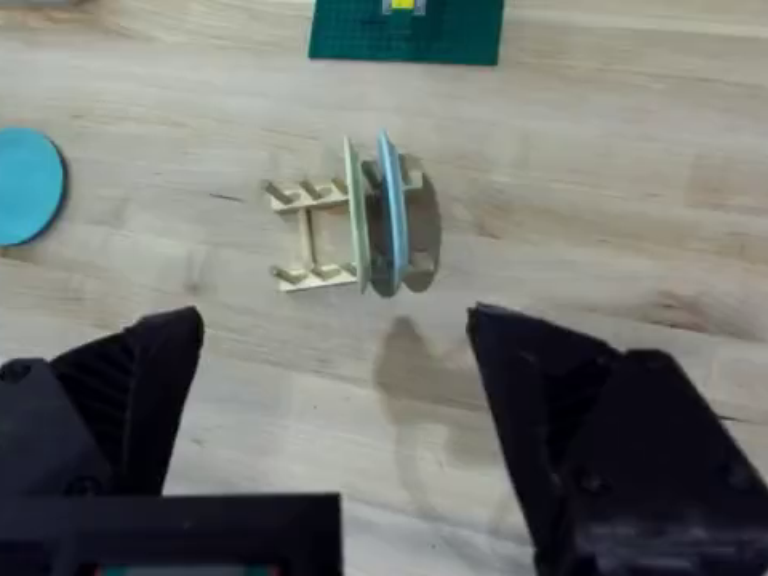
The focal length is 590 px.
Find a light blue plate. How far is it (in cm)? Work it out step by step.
Position in the image: (13, 170)
Edge pixels: (11, 128), (11, 244)
Size in pixels = 244 - 128 = 116 px
Real size ≈ 11.3 cm
Distance from the camera = focal length * real size / size in pixels = 590 * 11.3 / 116 = 57.5 cm
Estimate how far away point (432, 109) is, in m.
0.48
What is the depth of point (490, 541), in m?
0.44
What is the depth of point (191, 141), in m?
0.53
